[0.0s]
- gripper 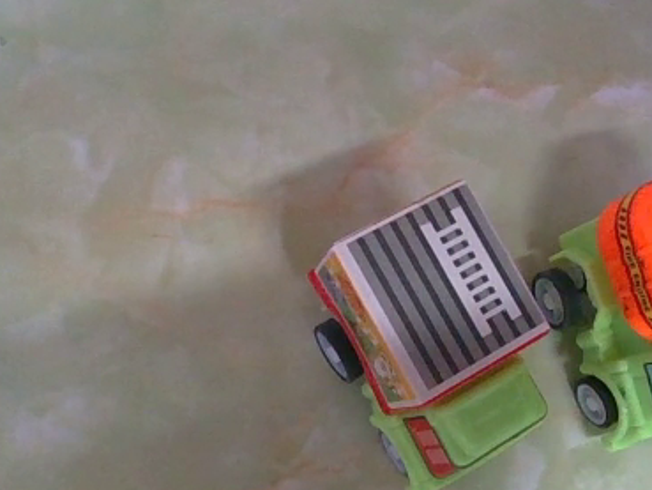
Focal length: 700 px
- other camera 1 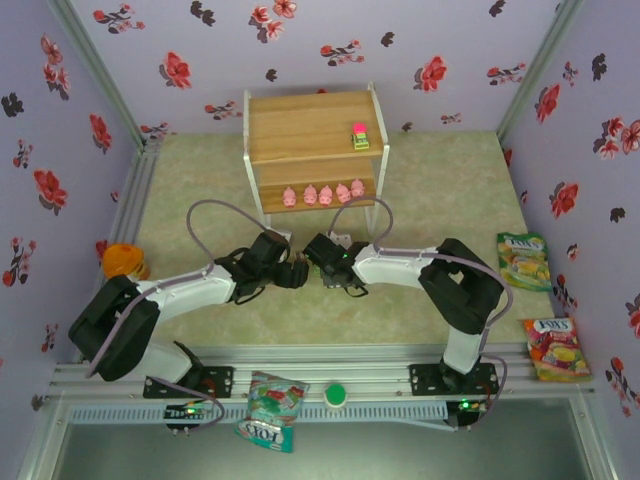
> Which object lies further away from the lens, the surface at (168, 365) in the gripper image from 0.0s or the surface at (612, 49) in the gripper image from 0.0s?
the surface at (612, 49) in the gripper image from 0.0s
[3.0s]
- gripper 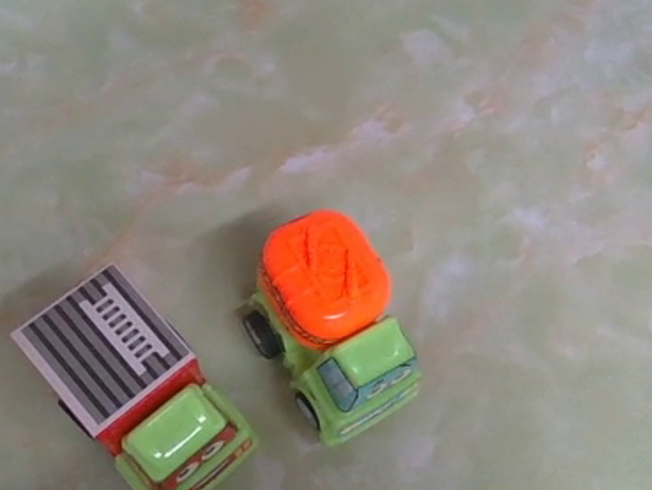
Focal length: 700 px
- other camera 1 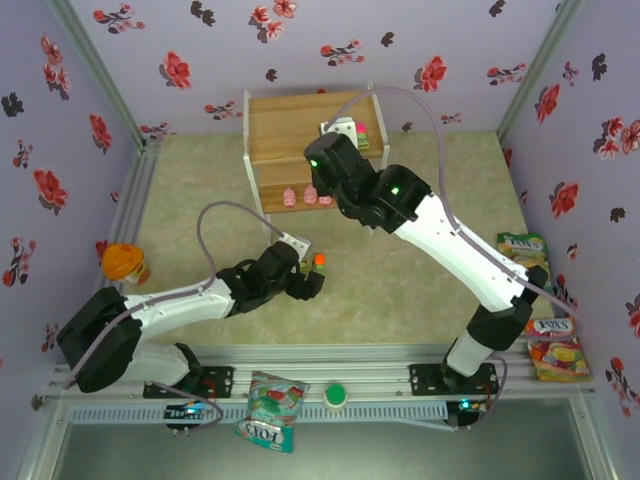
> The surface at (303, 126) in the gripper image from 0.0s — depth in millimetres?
153 millimetres
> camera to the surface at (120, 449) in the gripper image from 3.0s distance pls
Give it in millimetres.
149 millimetres
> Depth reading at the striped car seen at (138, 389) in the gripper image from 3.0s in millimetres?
139 millimetres
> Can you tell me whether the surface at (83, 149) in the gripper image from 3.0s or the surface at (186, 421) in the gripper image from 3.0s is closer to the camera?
the surface at (186, 421) in the gripper image from 3.0s
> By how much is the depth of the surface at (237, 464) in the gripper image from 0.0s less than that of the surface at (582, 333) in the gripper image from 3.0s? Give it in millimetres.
62 millimetres
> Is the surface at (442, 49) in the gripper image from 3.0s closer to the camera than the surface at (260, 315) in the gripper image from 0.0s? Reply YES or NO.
NO
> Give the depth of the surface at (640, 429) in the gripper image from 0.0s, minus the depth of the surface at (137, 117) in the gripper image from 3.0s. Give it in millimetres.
-77 millimetres
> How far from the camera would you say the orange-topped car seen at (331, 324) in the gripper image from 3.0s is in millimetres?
153 millimetres
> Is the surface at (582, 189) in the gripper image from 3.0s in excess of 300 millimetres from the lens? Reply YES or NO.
NO
